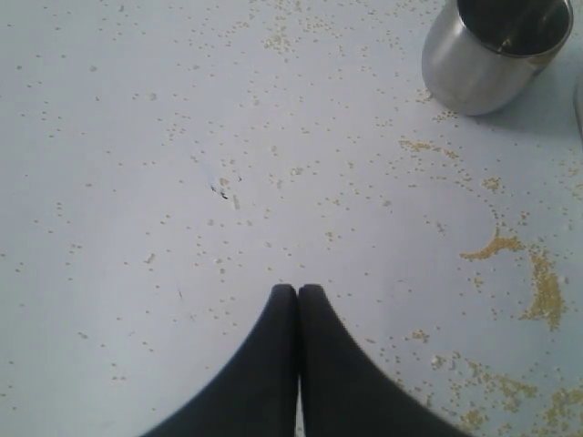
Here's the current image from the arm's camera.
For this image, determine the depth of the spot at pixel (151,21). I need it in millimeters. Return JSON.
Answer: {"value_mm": 337}
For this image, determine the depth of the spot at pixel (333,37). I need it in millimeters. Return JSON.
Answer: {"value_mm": 335}
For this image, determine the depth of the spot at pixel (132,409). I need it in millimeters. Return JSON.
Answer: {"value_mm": 254}
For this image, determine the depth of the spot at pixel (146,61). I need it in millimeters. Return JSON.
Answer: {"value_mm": 325}
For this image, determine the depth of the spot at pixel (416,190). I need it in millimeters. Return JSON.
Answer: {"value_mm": 297}
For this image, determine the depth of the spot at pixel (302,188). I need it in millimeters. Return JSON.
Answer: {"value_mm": 296}
